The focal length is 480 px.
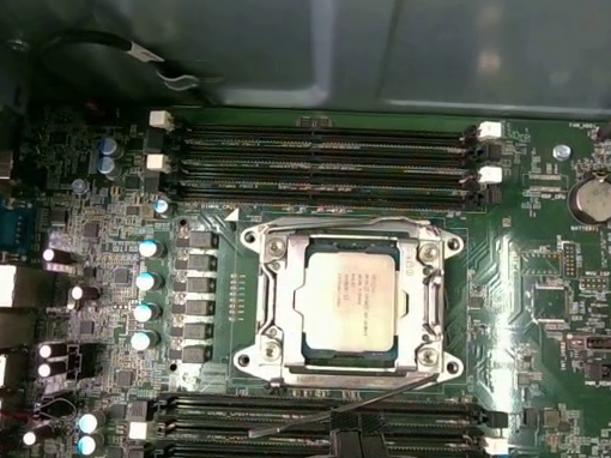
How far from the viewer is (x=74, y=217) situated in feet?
0.747

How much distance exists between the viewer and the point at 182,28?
178mm

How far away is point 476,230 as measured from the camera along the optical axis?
218 mm

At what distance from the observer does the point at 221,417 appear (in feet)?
0.682

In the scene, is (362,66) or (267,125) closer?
(362,66)

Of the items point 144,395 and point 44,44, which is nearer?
point 44,44

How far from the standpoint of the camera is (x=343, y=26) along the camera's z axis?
167mm

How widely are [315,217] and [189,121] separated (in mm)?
76

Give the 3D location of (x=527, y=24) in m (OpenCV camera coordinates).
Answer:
(0.075, -0.069, 0.158)

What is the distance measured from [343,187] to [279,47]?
0.069 meters

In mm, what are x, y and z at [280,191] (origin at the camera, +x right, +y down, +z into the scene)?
(-11, -17, 222)

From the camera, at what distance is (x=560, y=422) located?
0.664ft

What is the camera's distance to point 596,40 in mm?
163

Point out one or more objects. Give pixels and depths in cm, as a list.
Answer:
- cpu [352,302]: 20.7 cm

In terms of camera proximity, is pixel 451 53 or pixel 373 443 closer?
pixel 373 443

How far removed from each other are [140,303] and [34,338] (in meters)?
0.054

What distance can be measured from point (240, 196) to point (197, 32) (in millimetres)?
72

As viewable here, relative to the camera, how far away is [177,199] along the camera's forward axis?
0.729 feet
